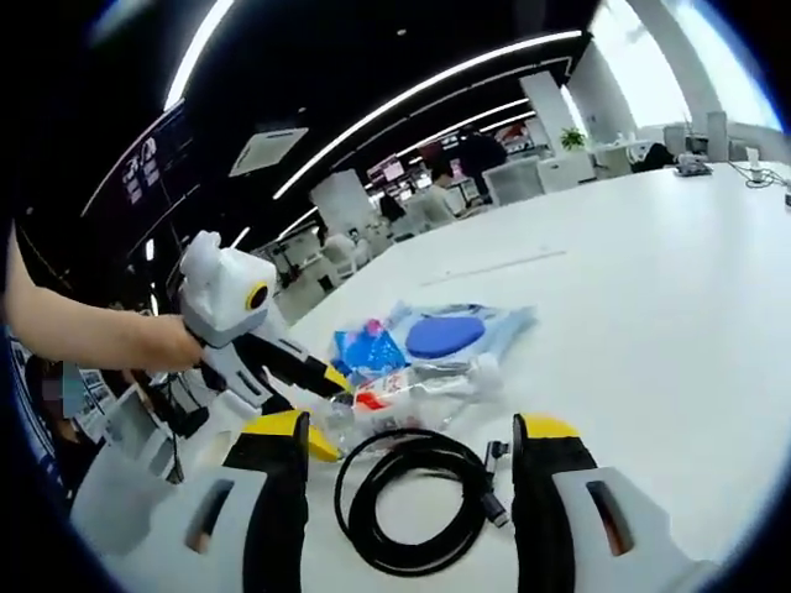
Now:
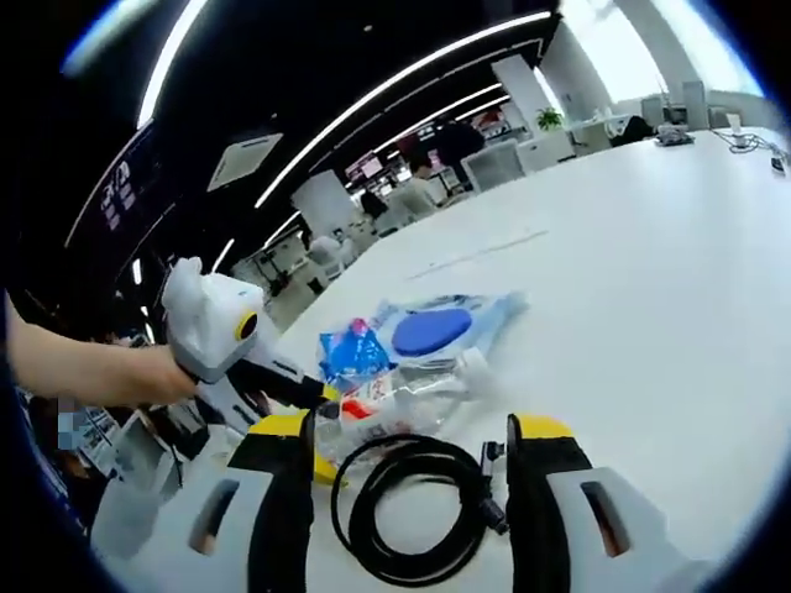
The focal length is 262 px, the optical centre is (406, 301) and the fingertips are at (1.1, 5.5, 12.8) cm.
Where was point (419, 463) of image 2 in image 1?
[424, 458]
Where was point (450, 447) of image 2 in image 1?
[456, 445]
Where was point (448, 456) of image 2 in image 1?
[453, 453]
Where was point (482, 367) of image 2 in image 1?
[494, 372]
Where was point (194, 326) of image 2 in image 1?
[206, 290]
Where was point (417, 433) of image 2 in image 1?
[426, 428]
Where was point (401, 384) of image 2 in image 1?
[416, 382]
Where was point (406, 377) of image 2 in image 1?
[420, 376]
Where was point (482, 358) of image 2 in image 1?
[495, 363]
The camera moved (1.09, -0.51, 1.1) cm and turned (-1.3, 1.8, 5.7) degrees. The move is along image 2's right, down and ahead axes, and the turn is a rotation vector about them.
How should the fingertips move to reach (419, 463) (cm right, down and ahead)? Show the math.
Same point in image 1: (424, 458)
Lens distortion: too large to triangulate
Depth: about 15.8 cm
Right of the camera: about 0.9 cm
Down from the camera: about 11.4 cm
Offset = (right, down, depth) - fingertips = (0.9, 11.4, 15.8) - (1.1, 5.5, 12.8) = (-0.2, 5.9, 3.0) cm
Between the fingers? no
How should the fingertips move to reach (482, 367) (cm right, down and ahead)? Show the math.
Same point in image 1: (494, 372)
Lens distortion: too large to triangulate
Depth: about 17.7 cm
Right of the camera: about 5.4 cm
Down from the camera: about 4.7 cm
Offset = (right, down, depth) - fingertips = (5.4, 4.7, 17.7) - (1.1, 5.5, 12.8) = (4.3, -0.8, 4.9) cm
Between the fingers? no
